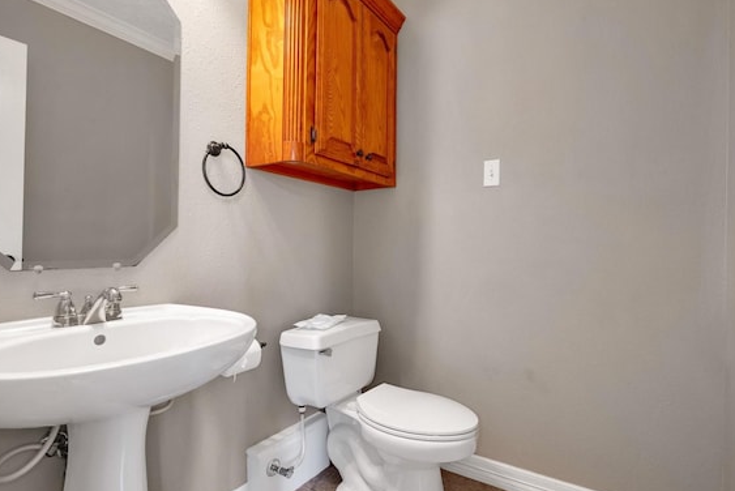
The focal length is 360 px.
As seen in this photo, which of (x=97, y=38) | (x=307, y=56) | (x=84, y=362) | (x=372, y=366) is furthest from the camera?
(x=372, y=366)

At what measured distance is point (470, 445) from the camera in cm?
117

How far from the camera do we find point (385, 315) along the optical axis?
1878 millimetres

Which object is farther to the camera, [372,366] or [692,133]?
[372,366]

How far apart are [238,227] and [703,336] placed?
170 cm

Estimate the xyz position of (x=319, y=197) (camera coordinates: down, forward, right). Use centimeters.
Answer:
(-23, 178, -23)

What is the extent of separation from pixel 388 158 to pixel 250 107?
0.68 metres

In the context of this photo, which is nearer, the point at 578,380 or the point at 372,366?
the point at 578,380

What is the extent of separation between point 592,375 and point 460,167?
102cm

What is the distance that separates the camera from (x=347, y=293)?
6.47 feet

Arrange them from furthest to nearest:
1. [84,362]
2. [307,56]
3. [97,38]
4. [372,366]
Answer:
[372,366] → [307,56] → [97,38] → [84,362]

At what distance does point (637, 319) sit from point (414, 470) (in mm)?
987

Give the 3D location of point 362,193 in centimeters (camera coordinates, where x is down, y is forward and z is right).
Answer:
(-28, 199, -3)

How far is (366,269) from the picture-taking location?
6.42 feet

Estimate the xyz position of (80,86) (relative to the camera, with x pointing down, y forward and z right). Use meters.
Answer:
(-0.43, 1.03, -0.79)

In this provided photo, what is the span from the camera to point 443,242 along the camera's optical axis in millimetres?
1718

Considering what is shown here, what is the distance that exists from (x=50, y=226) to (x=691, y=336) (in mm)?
2004

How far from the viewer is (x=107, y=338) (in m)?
0.93

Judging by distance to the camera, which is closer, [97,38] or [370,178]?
[97,38]

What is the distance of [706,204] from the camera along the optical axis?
3.98 feet

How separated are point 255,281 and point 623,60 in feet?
5.41

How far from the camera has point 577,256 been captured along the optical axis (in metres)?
1.41

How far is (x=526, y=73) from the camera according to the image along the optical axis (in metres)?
1.53
